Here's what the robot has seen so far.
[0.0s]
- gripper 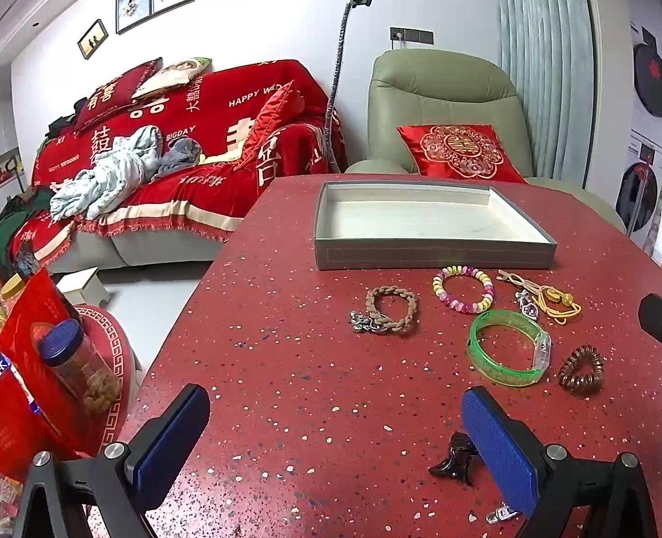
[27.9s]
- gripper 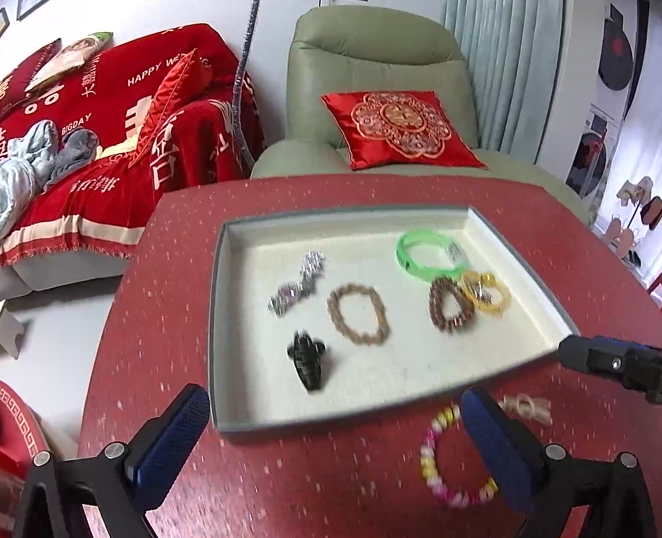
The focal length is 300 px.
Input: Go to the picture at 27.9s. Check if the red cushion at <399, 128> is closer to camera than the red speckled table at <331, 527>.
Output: No.
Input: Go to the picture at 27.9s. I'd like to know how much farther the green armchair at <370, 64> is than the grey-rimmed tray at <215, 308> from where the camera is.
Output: About 74.2 cm.
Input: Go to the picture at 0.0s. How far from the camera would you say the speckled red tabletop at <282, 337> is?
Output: About 24.3 cm.
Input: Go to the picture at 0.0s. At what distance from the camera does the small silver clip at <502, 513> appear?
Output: About 10.4 cm.
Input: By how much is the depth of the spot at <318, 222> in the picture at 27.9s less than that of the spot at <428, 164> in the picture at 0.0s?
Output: 64.4 cm.
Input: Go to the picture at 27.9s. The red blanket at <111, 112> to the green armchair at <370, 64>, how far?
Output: About 112.2 cm.
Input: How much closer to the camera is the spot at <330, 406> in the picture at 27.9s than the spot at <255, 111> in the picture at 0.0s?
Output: 120.7 cm.
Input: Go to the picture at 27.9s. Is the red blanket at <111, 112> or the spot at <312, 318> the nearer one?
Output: The spot at <312, 318>.
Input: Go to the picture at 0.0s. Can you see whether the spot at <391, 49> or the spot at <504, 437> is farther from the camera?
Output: The spot at <391, 49>.
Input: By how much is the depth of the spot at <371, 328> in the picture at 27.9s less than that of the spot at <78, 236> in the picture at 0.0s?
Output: 83.9 cm.
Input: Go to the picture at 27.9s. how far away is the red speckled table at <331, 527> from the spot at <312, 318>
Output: About 15.8 cm.
